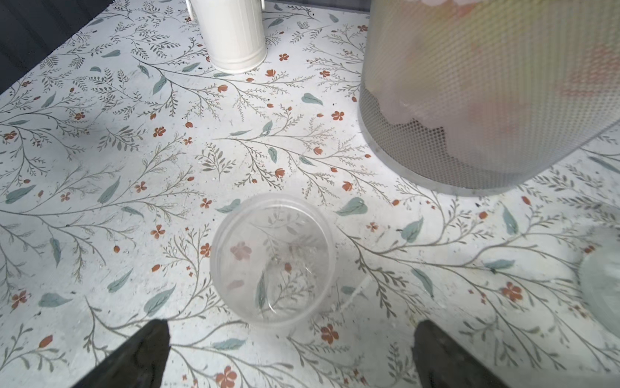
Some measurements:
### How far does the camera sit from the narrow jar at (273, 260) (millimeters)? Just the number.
242

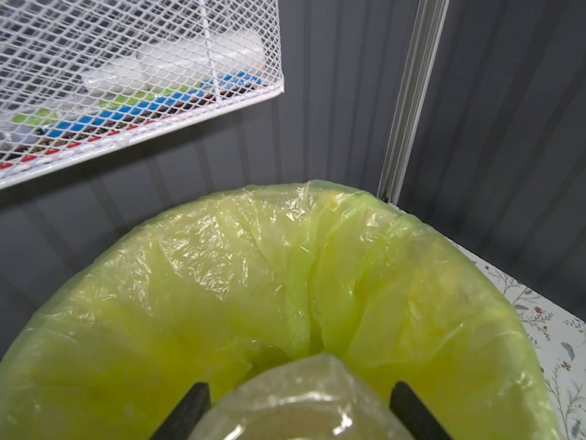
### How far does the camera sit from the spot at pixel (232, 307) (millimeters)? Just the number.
245

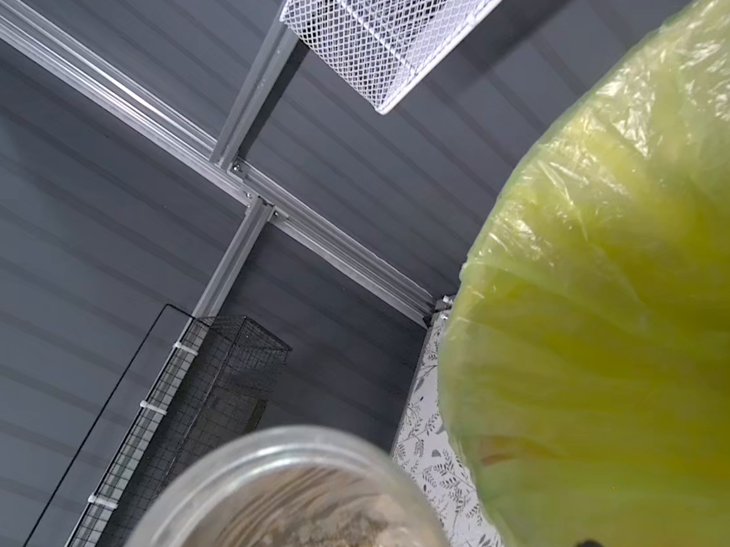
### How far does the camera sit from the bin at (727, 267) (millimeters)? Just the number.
247

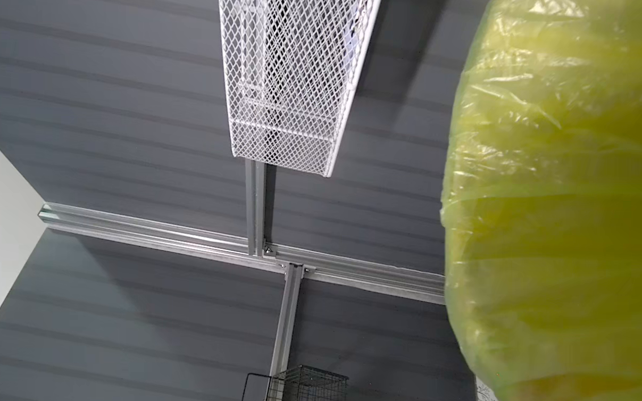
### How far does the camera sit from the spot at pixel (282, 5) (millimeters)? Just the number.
341

